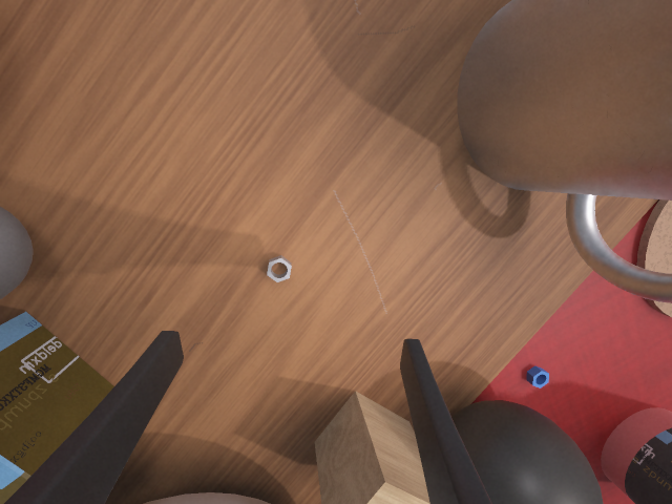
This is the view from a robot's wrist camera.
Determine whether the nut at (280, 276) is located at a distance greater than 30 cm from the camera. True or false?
false

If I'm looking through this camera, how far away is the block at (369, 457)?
around 12.7 cm

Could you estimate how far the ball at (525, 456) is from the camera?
around 12.5 cm

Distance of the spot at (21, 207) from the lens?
around 11.9 cm

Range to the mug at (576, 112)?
around 8.5 cm

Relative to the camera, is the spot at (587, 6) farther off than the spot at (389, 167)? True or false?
false

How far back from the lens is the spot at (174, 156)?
around 12.3 cm

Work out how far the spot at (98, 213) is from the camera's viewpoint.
around 12.4 cm

